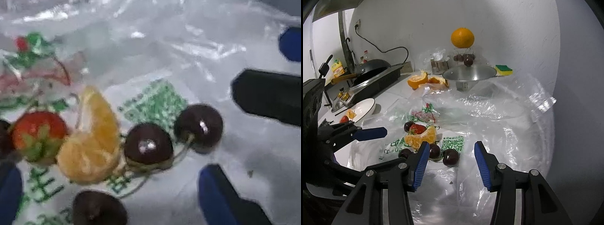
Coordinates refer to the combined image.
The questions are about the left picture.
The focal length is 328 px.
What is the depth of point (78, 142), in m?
0.17
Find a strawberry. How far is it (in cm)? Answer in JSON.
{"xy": [40, 136], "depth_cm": 17.6}
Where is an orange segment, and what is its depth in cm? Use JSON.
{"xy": [92, 145], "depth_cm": 17.3}
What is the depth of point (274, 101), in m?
0.11
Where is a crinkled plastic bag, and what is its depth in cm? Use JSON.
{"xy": [163, 41], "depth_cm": 22.3}
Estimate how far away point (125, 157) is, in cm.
17.9
